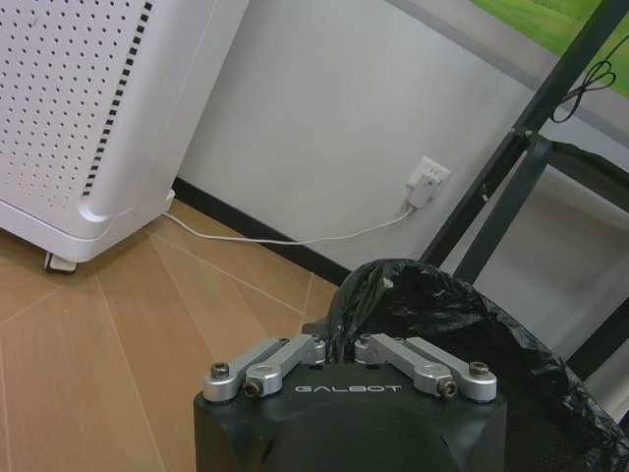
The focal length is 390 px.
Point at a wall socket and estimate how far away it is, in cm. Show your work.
Pixel: (428, 177)
Edge pixels: (412, 205), (438, 163)
Span in the image = sqrt((438 - 412)^2 + (205 - 163)^2) = 49 px
True span: about 12.7 cm
Distance = focal length * true span / span in the image = 390 * 12.7 / 49 = 101.1 cm
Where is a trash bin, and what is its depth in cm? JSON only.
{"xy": [477, 324], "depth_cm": 26.3}
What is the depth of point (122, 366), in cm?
54.9
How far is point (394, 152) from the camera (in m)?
1.004
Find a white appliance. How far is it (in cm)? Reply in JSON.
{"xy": [108, 81], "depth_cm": 49.2}
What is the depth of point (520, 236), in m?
1.050
